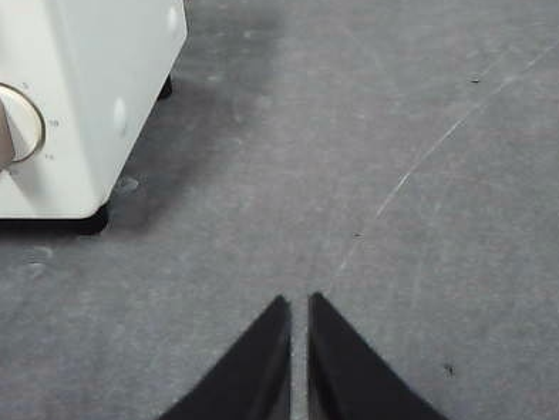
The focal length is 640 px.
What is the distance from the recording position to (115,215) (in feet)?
1.119

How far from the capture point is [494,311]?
10.89 inches

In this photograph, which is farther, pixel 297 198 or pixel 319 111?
pixel 319 111

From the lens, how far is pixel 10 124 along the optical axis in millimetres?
263

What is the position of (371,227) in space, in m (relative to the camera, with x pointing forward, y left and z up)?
(0.324, -0.047, -0.009)

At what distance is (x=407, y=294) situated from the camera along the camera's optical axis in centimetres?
28.7

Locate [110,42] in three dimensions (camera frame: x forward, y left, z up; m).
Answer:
(0.296, 0.079, 0.078)

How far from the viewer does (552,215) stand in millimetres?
324

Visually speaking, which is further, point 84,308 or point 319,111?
point 319,111

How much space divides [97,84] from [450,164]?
0.651 ft

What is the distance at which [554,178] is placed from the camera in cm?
35.0

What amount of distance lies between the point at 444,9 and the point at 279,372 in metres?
0.522

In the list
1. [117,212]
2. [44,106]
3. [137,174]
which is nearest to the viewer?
[44,106]

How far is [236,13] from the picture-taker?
565mm

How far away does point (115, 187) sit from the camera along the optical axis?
0.361 meters

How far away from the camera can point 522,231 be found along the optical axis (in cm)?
31.6

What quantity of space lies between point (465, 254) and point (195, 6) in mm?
384

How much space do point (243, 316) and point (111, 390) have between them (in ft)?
0.198

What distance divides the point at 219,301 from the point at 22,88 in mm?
121

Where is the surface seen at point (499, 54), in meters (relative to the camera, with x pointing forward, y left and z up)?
(0.476, -0.167, 0.118)

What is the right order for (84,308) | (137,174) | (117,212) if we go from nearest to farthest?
1. (84,308)
2. (117,212)
3. (137,174)

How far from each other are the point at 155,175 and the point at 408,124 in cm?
16.0

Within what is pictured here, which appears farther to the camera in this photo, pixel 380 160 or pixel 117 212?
pixel 380 160
